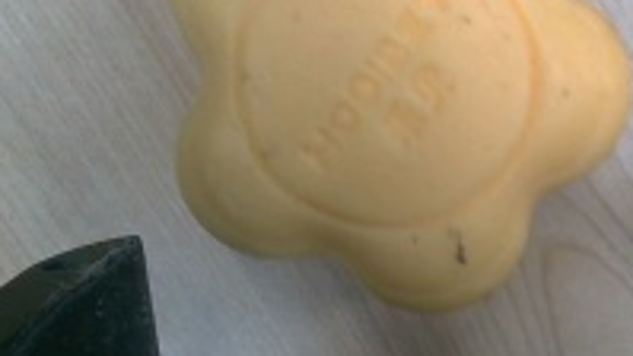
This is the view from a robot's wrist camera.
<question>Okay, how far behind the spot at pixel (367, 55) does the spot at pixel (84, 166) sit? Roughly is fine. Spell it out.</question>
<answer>Two inches</answer>
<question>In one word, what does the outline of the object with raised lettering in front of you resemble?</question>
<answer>Flower</answer>
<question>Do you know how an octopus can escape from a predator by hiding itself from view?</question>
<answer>Yes, it can squirt a cloud of dark ink and swim away.</answer>
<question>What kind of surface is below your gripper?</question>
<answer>It is a pale surface with a wood-grain look.</answer>
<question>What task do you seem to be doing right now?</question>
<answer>I seem to be reaching toward an object to pick it up.</answer>
